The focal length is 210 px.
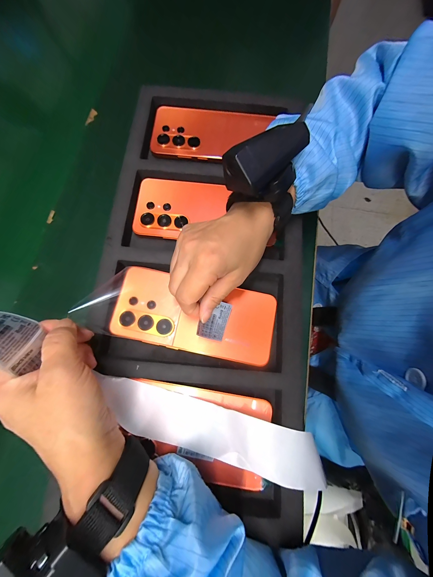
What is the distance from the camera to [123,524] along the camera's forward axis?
125mm

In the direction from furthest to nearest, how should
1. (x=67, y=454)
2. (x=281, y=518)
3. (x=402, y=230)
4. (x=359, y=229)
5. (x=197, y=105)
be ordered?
1. (x=359, y=229)
2. (x=197, y=105)
3. (x=402, y=230)
4. (x=281, y=518)
5. (x=67, y=454)

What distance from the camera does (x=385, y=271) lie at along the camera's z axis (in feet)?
0.71

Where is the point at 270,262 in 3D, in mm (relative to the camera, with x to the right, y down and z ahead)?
(60, -29, 229)

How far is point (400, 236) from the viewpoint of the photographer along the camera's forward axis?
0.694ft

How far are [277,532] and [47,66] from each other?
7.065 feet

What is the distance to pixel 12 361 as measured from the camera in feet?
0.45

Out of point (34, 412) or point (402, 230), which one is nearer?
point (34, 412)

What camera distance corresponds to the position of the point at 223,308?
218 mm

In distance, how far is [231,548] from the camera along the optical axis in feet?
0.44

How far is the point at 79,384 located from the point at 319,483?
0.22 m

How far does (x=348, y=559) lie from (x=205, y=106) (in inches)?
20.70

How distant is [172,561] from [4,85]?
6.588 ft

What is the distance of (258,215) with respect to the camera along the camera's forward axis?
7.30 inches

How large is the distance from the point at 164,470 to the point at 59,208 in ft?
1.16

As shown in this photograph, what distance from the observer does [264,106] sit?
0.28m

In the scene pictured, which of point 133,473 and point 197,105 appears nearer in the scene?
point 133,473

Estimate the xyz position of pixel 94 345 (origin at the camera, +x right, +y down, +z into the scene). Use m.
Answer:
(-0.128, 0.060, 0.217)

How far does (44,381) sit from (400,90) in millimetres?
333

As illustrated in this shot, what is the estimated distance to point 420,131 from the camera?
0.15 metres

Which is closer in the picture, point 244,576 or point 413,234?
point 244,576

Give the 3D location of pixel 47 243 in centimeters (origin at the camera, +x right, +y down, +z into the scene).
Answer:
(-23.9, -6.4, 29.3)

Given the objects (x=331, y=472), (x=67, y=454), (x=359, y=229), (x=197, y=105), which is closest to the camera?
(x=67, y=454)
